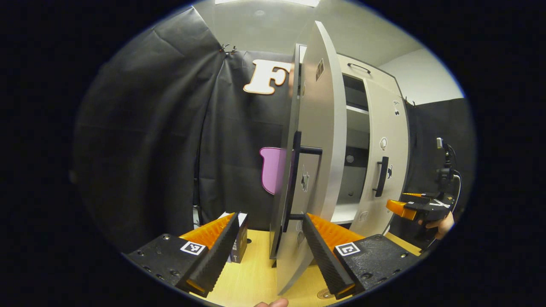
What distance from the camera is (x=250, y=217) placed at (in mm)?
684

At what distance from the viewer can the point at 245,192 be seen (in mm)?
672

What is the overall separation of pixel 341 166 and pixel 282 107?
62.2cm

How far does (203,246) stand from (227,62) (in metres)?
0.97

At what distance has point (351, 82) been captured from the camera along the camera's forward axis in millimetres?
405

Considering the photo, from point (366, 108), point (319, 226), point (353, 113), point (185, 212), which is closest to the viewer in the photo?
point (319, 226)

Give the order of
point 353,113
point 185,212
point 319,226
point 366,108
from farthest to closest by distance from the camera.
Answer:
point 366,108 → point 185,212 → point 353,113 → point 319,226

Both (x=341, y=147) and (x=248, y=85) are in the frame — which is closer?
(x=341, y=147)

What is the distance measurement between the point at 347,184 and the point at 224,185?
0.65 meters

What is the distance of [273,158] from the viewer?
67.1 cm

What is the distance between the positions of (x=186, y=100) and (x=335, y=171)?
59.6cm

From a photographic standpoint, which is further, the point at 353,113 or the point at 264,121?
the point at 264,121

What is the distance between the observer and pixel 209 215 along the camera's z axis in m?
0.62

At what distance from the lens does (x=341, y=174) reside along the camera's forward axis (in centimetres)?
11.3

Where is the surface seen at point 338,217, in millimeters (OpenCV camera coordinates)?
(246, 261, 420)

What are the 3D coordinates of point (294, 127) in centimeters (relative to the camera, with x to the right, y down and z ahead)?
(6.4, -9.1, 37.9)

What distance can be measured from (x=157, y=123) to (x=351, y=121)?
77.4 cm

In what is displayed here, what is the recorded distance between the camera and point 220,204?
2.130 feet

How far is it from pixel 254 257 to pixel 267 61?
121.6 cm

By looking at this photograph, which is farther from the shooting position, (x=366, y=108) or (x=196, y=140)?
(x=366, y=108)

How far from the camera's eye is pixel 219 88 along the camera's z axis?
613mm

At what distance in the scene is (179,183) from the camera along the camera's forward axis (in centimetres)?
48.9

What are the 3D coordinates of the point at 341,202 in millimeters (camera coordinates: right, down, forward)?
(362, 275, 606)
